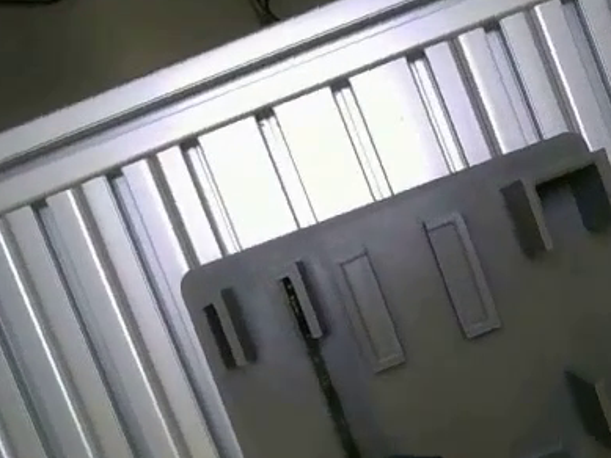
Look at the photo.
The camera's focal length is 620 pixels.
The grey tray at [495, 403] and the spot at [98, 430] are 19.6 centimetres apart.
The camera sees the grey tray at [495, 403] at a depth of 28.2 centimetres.
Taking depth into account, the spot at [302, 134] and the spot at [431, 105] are 6.5 centimetres apart.
